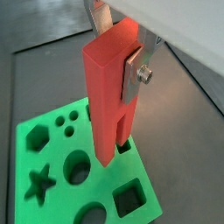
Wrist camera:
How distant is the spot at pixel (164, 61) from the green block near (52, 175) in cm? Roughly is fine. 42
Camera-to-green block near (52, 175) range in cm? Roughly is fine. 25
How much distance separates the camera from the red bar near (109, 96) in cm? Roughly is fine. 13
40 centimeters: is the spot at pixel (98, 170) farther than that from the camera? No.
